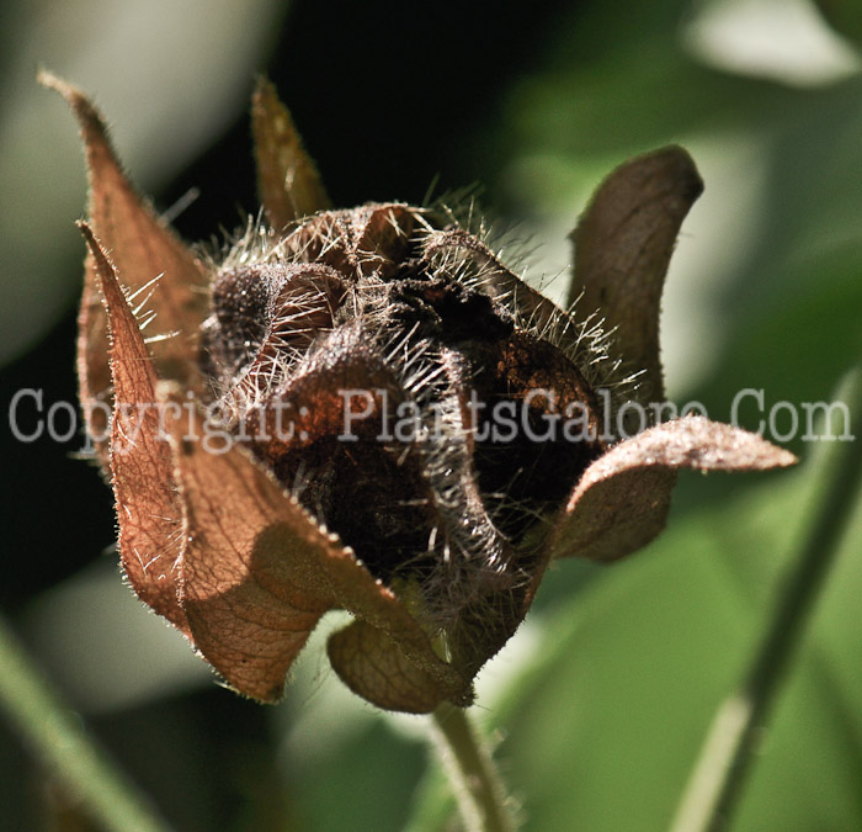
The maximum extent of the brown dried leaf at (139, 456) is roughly 1.9 cm.
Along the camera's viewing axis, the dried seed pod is 7.8 cm out.
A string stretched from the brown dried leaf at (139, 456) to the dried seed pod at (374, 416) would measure 1.1 cm.
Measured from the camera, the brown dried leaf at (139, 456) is 7.9 cm away.
